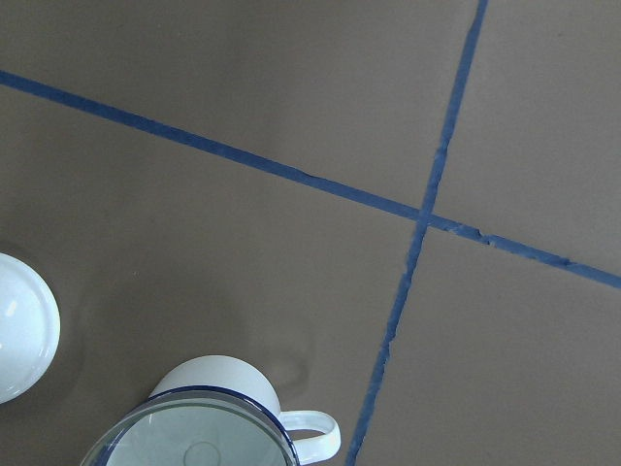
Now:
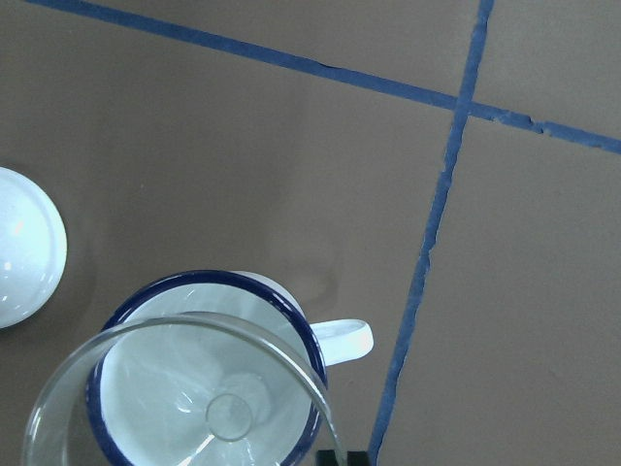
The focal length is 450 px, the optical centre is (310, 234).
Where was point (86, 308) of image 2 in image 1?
[74, 385]
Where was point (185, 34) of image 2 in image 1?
[184, 138]
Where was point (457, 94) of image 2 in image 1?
[419, 207]
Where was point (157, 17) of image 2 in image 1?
[159, 121]
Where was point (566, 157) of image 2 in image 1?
[507, 266]
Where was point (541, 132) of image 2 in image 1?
[488, 244]
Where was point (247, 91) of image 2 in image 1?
[237, 193]
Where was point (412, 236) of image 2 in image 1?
[375, 329]
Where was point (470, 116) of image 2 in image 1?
[429, 227]
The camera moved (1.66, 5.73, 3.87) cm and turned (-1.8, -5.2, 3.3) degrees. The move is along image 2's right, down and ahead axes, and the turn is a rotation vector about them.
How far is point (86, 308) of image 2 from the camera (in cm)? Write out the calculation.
Match in image 1: (74, 385)
Lens distortion: small
With the camera's turn undone = (74, 385) rotated by (1.8, 5.2, -3.3) degrees = (134, 375)
Disparity in y = 375 − 308 = 67 px
Pixels from centre = 375 − 234 = 141 px
Depth = (focal length × move down − pixels from centre × move ahead) / disparity = (450 × 5.73 − 141 × 3.87) / 67 = (2578.5 − 545.67) / 67 = 2032.83 / 67 = 30.3 cm
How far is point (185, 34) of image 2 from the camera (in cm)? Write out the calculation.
Match in image 1: (184, 138)
Lens distortion: small
With the camera's turn undone = (184, 138) rotated by (1.8, 5.2, -3.3) degrees = (221, 132)
Disparity in y = 132 − 34 = 98 px
Pixels from centre = 132 − 234 = -102 px
Depth = (focal length × move down − pixels from centre × move ahead) / disparity = (450 × 5.73 − (-102) × 3.87) / 98 = (2578.5 − (-394.74)) / 98 = 2973.24 / 98 = 30.3 cm
